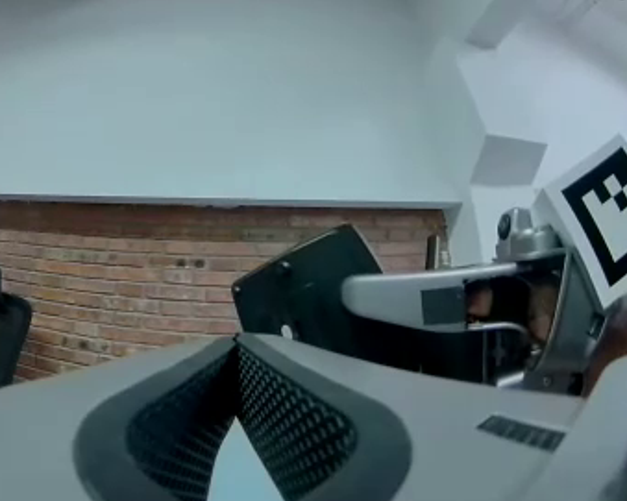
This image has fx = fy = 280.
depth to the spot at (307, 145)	101.0cm.
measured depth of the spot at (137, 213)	94.7cm.
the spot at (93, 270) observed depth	88.1cm.
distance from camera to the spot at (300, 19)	109.8cm.
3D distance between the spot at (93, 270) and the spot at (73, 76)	91.3cm.
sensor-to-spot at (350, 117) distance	107.1cm.
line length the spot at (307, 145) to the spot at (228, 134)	30.6cm.
